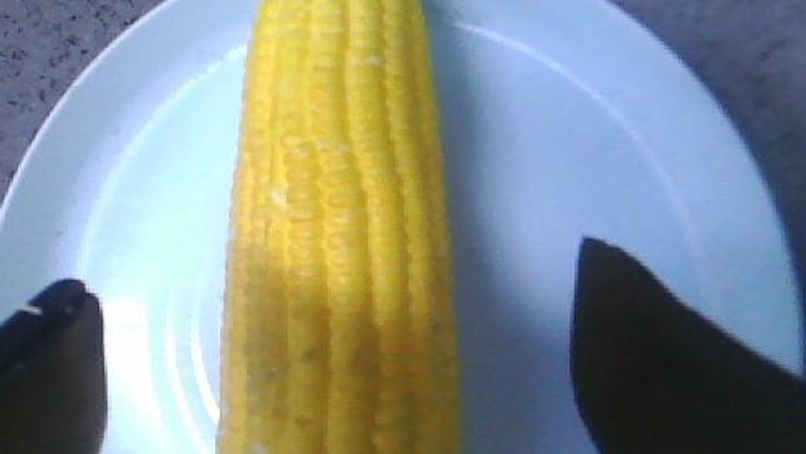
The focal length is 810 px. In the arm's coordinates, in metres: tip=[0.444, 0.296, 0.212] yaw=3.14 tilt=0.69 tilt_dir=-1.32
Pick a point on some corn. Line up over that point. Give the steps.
Corn: at (341, 231)
Spot straight below the gripper: (391, 342)
Offset right in the picture ≈ -0.008 m
Offset up in the picture ≈ 0.020 m
Picture right, in the arm's axes = (cos(yaw), sin(yaw)) = (cos(3.14), sin(3.14)) = (-1.000, 0.002)
Picture up, in the arm's axes = (-sin(yaw), cos(yaw)) = (-0.002, -1.000)
Move = offset right * picture right + offset up * picture up = -0.008 * (-1.000, 0.002) + 0.020 * (-0.002, -1.000) = (0.008, -0.020) m
Target = tip + move = (0.444, 0.296) + (0.008, -0.020) = (0.452, 0.276) m
Distance to move = sqrt(0.008^2 + (-0.020)^2) = 0.022 m
Lined up to begin with (within 0.02 m)? 0.022 >= 0.02, so no
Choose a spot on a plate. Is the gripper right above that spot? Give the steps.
Plate: at (581, 113)
Spot straight below the gripper: (391, 342)
Offset right in the picture ≈ 0.042 m
Offset up in the picture ≈ 0.052 m
Picture right, in the arm's axes = (cos(yaw), sin(yaw)) = (cos(3.14), sin(3.14)) = (-1.000, 0.002)
Picture up, in the arm's axes = (-sin(yaw), cos(yaw)) = (-0.002, -1.000)
Move = offset right * picture right + offset up * picture up = 0.042 * (-1.000, 0.002) + 0.052 * (-0.002, -1.000) = (-0.042, -0.052) m
Target = tip + move = (0.444, 0.296) + (-0.042, -0.052) = (0.402, 0.244) m
Distance to move = sqrt((-0.042)^2 + (-0.052)^2) = 0.067 m
Lined up (within 0.02 m)? 0.067 >= 0.02, so no
